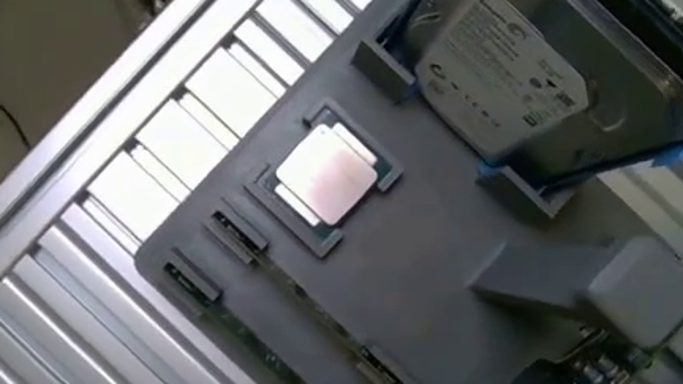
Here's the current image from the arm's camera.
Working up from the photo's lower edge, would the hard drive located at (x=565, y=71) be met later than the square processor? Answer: yes
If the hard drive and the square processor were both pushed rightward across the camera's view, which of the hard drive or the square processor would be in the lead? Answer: the hard drive
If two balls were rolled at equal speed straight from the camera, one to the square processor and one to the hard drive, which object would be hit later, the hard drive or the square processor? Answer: the square processor
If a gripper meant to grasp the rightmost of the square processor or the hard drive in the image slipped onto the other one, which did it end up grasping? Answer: the square processor
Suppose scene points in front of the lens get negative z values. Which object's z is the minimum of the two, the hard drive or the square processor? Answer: the square processor
